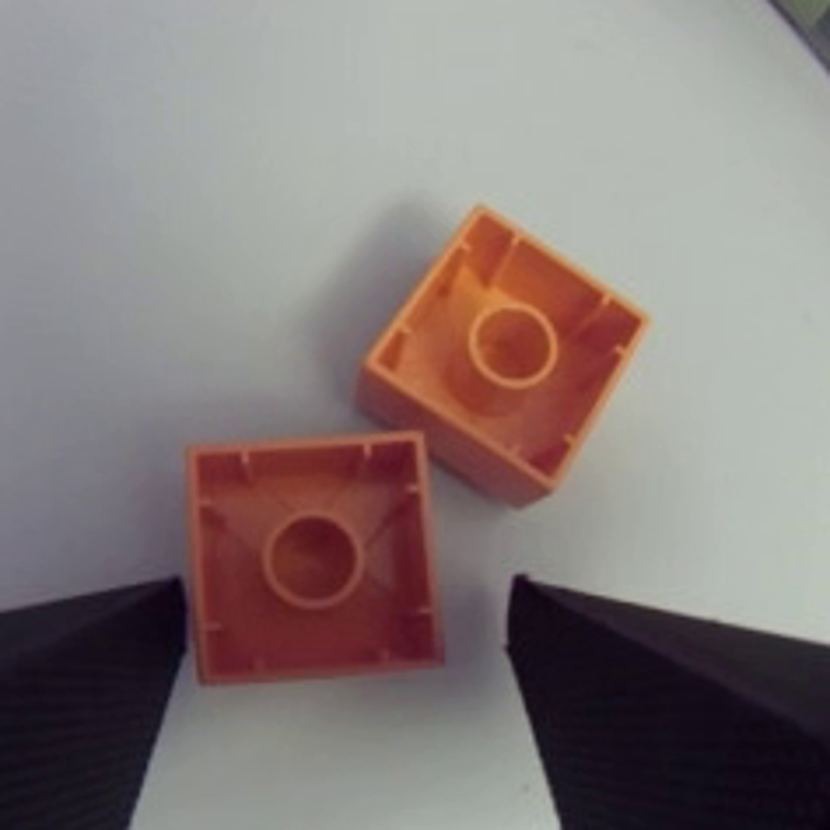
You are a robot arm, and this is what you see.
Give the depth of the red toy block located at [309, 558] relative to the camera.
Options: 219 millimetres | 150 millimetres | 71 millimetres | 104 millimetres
104 millimetres
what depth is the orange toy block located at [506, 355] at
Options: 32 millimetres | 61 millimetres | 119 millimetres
119 millimetres
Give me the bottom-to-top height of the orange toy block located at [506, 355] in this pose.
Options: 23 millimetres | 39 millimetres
23 millimetres
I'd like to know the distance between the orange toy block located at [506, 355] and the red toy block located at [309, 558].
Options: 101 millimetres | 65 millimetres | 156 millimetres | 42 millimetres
42 millimetres
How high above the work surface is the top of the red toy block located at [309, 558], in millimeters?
22 millimetres.
